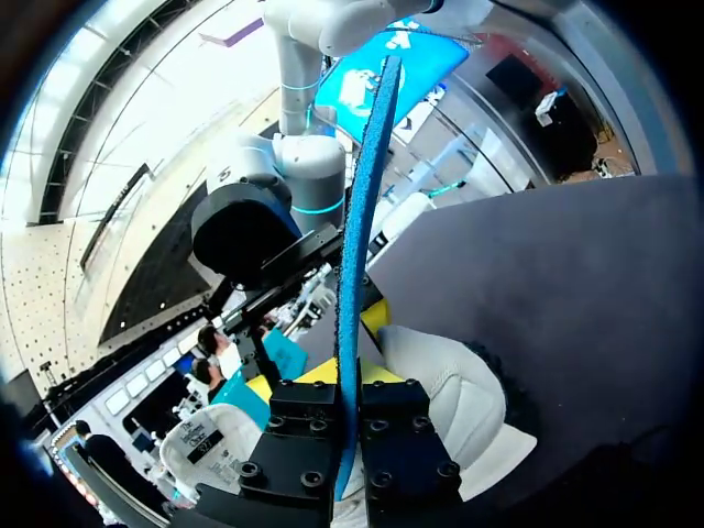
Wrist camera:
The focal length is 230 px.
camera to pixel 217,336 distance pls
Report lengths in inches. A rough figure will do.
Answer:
About 52 in.
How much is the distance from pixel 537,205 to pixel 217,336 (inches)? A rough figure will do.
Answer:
Estimated: 66 in.
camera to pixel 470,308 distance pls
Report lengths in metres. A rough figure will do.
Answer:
Pixel 470,308 sits about 0.25 m away.
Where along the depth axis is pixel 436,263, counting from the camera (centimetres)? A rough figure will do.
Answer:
44 cm, roughly.
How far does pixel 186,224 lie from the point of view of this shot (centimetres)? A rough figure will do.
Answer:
Roughly 513 cm.
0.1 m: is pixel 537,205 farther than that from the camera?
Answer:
Yes
